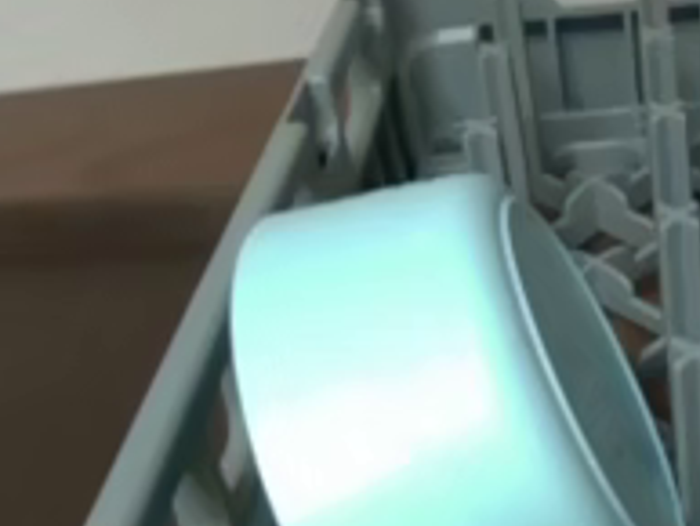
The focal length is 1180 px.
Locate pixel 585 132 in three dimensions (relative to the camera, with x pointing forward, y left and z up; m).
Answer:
(0.487, -0.100, 0.055)

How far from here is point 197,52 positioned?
0.649 metres

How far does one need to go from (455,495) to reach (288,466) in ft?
0.090

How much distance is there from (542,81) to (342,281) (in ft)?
0.969

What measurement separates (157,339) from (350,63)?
0.123 m

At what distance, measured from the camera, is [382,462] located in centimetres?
19.4

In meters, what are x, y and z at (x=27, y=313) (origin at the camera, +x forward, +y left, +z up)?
(0.472, 0.120, -0.018)

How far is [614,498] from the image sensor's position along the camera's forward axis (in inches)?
7.78

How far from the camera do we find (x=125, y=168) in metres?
0.571

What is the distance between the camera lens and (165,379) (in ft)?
0.833

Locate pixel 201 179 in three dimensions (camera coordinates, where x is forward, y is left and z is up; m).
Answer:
(0.545, 0.065, 0.038)

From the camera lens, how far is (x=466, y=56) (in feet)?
1.589

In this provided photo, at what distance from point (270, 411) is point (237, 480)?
0.077 meters

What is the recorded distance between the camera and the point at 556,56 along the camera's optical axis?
0.481 metres

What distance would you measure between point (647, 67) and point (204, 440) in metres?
0.248

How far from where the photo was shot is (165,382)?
0.829 feet

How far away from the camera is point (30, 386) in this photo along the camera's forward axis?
432mm
